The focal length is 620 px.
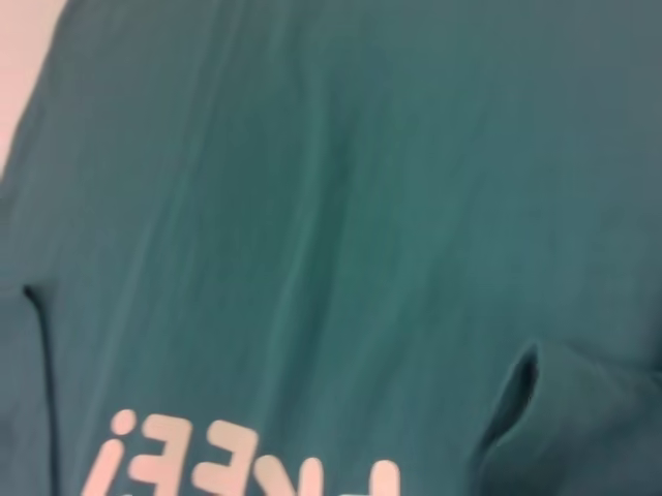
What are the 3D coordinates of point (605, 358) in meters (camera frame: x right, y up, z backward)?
(0.109, -0.044, -0.256)

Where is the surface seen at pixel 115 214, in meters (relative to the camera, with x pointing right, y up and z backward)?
(-0.145, 0.024, -0.412)

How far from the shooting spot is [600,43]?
0.317 meters

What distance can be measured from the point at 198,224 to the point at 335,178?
0.300 feet

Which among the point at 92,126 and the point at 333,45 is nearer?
the point at 333,45

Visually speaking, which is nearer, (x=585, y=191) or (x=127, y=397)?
(x=585, y=191)

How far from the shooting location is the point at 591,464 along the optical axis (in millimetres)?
241

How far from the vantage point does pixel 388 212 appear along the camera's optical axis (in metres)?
0.327

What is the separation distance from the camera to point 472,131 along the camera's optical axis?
0.327m

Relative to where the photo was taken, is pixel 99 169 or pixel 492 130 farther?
pixel 99 169

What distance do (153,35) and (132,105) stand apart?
6.4 cm

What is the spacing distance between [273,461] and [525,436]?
0.386 feet

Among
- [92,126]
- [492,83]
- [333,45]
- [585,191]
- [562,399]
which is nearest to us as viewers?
[562,399]

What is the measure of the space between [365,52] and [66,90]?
0.833ft

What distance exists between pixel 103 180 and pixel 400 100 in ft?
0.698

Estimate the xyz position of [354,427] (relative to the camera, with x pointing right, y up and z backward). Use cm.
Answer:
(0.8, -8.1, -28.8)

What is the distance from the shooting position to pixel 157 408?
0.337 metres

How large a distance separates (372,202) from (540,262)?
9.4 centimetres

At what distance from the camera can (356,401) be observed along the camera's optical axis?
29.2cm

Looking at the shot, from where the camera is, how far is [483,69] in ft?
1.115

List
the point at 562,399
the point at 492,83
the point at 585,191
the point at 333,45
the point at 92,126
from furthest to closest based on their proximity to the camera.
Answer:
the point at 92,126 → the point at 333,45 → the point at 492,83 → the point at 585,191 → the point at 562,399

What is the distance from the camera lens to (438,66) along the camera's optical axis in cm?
35.3

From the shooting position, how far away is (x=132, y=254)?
1.283 feet
